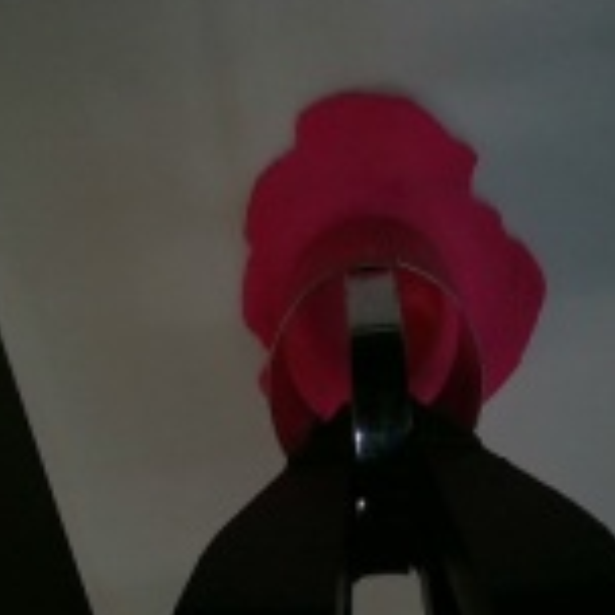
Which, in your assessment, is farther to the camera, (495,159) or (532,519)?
(495,159)

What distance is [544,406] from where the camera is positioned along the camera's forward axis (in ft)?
0.73

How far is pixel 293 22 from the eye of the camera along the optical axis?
0.19 metres

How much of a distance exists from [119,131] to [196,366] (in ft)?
0.20

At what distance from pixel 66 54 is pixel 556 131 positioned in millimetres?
151

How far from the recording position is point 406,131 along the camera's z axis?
198 mm

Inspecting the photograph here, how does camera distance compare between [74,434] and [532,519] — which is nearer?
[532,519]

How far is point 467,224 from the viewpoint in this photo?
0.20 metres

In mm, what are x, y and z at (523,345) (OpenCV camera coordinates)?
(75, 10, 216)

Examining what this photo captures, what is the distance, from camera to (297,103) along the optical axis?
199 millimetres

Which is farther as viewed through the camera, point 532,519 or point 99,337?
point 99,337

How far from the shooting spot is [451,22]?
19.0cm

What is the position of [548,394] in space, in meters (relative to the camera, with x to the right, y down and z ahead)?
(0.086, 0.023, 0.221)

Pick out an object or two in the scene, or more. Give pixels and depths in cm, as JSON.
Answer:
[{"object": "dough", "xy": [434, 228], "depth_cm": 20.6}]

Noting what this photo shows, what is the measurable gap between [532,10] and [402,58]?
4.0 centimetres

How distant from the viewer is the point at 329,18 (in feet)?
0.63

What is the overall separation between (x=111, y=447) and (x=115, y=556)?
1.43 inches

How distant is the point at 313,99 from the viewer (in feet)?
0.65
